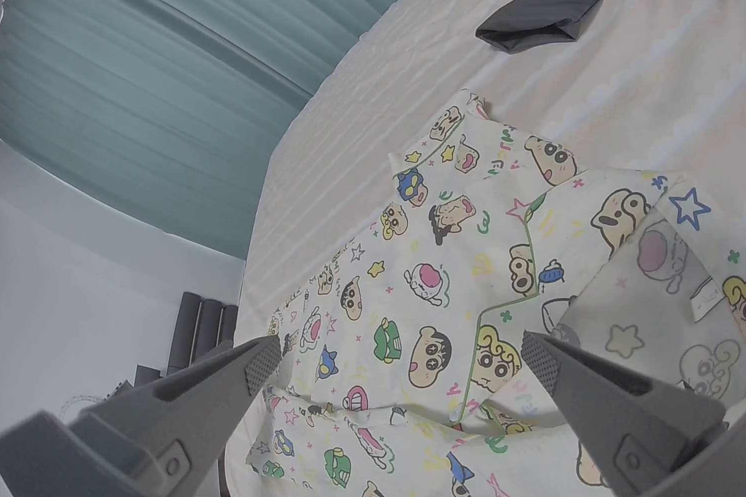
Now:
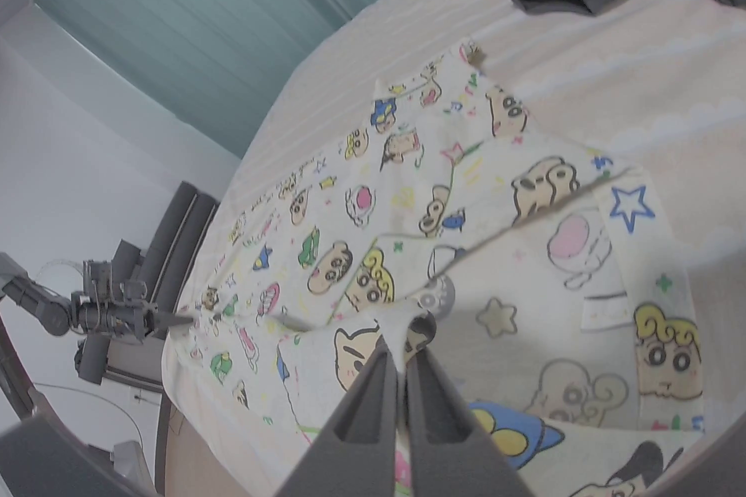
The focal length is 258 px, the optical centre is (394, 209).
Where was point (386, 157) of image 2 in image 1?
[442, 230]
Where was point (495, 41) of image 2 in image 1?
[493, 87]
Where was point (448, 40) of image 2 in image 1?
[440, 97]
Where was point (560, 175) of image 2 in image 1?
[633, 204]
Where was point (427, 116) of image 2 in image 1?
[476, 182]
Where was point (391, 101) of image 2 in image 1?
[413, 172]
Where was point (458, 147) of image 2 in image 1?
[519, 204]
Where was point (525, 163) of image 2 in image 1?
[595, 202]
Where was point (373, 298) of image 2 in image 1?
[501, 372]
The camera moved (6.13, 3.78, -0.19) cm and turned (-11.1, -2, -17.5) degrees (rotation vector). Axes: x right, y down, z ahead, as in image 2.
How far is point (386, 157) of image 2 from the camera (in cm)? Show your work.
In image 1: (442, 230)
Lens distortion: small
With the camera's turn undone = (442, 230) rotated by (11.1, 2, 17.5) degrees = (450, 196)
Shift in x = 450 - 386 = 64 px
Pixels from centre = 450 - 394 = 56 px
Depth = (focal length * move right - pixels from centre * move ahead) / shift = (258 * 6.13 - 56 * (-0.19)) / 64 = (1581.54 - (-10.64)) / 64 = 1592.18 / 64 = 24.9 cm
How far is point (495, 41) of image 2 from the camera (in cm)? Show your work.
In image 1: (493, 87)
Lens distortion: too large to triangulate
Depth: about 25.3 cm
